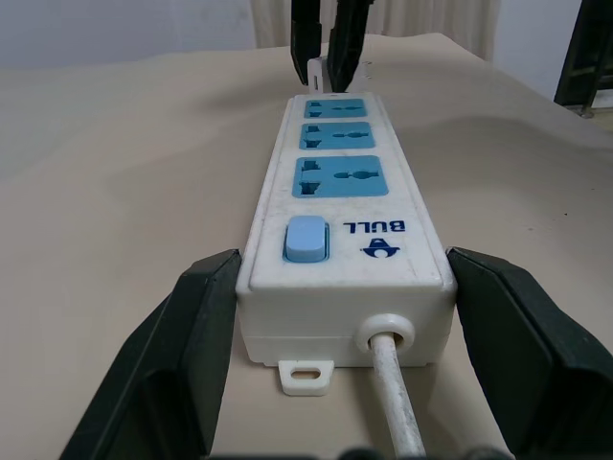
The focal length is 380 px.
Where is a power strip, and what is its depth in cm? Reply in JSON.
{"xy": [346, 265], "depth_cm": 9.6}
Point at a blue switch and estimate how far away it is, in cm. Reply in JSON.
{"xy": [307, 230], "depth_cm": 10.4}
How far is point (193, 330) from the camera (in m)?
0.065
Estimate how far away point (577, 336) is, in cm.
6.3
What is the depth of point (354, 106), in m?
0.202
